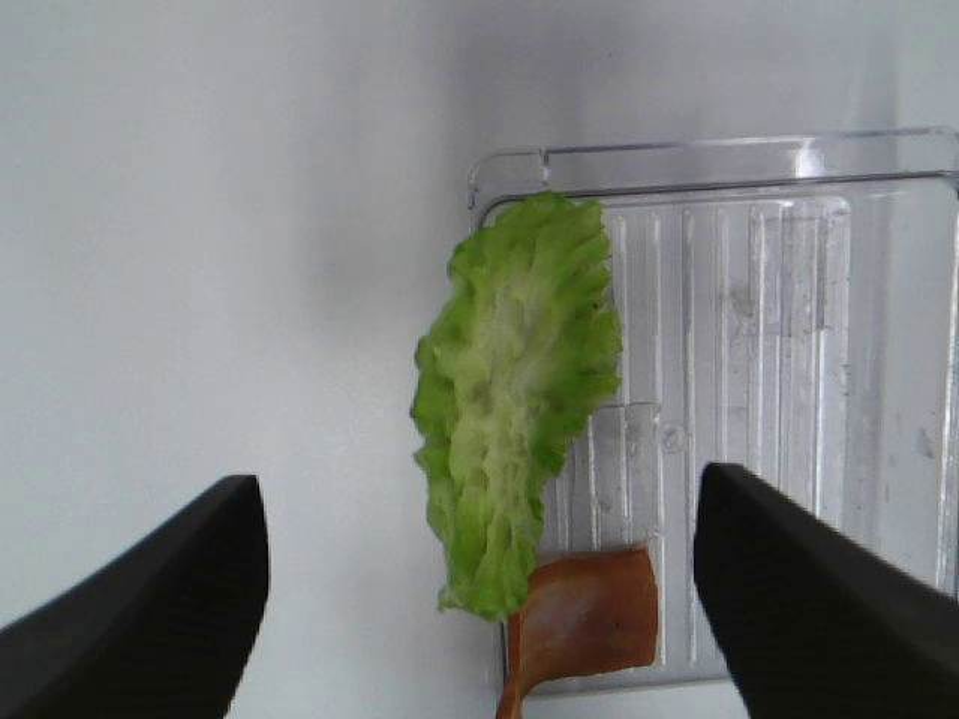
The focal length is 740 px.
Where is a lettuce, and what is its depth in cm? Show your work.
Location: (517, 355)
Endpoints: (445, 555), (579, 204)
Size in pixels = sqrt((579 - 445)**2 + (555 - 204)**2) = 376 px
Physical size ~ 9.3 cm
Depth = focal length * physical size / size in pixels = 740 * 9.3 / 376 = 18.3 cm
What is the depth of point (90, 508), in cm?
24.2
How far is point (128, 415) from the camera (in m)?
0.238
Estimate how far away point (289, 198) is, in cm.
23.0
